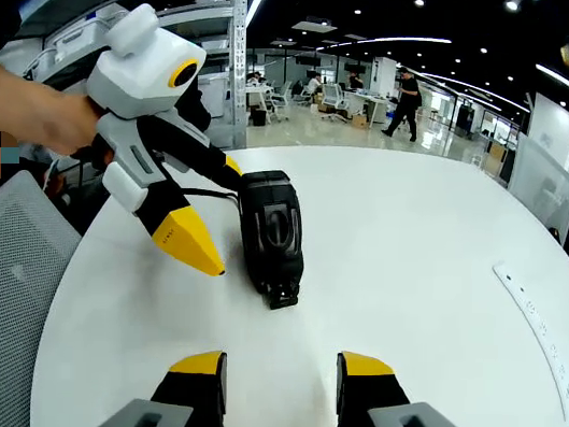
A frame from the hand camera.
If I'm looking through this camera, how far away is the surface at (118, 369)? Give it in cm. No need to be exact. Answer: About 11 cm.
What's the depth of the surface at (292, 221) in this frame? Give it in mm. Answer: Estimated at 181 mm.
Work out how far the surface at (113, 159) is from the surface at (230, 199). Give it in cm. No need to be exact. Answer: The distance is about 22 cm.
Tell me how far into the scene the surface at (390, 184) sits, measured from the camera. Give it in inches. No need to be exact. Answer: 15 in or so.
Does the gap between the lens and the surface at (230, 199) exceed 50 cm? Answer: no
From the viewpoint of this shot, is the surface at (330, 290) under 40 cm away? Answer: yes
